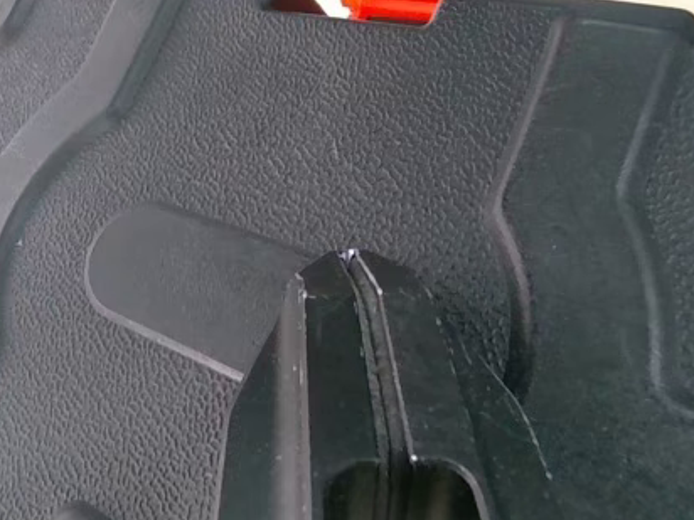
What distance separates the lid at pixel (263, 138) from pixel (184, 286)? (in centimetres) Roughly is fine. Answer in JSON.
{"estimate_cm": 3}

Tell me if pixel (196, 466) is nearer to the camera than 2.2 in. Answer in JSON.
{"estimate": false}

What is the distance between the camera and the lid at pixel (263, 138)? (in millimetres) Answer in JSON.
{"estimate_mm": 119}

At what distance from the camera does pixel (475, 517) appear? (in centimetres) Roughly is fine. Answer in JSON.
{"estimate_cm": 6}

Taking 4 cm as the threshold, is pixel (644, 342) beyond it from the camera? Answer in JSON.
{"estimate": true}

